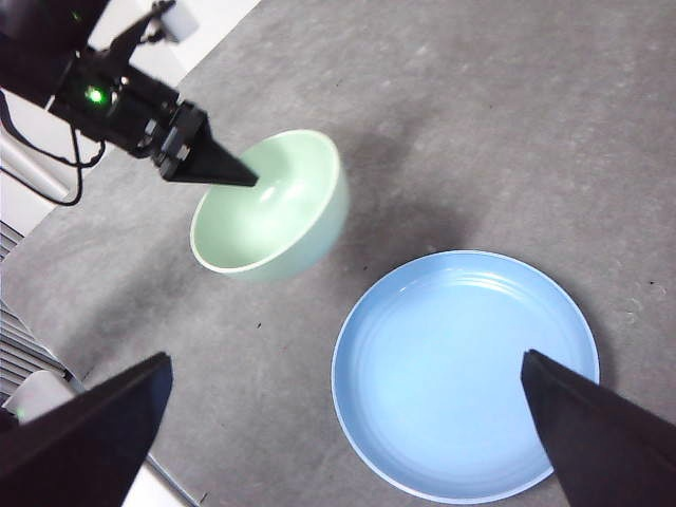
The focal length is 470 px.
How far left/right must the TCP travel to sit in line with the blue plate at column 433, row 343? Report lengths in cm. From here, 7.2 centimetres right.
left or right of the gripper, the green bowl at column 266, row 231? Left, judging by the image.
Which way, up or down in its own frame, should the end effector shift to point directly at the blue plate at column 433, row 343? Shift down.
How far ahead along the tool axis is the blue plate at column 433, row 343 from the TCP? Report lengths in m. Roughly 0.236 metres.
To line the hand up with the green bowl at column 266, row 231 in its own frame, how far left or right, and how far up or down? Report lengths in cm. Shift 7.3 centimetres left and 6.7 centimetres down.
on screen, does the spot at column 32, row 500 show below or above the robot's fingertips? The spot at column 32, row 500 appears below the robot's fingertips in the image.
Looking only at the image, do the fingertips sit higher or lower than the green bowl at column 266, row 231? In the image, the fingertips appear lower than the green bowl at column 266, row 231.
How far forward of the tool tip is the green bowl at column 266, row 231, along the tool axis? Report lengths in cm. Roughly 30.6 centimetres ahead of the tips.
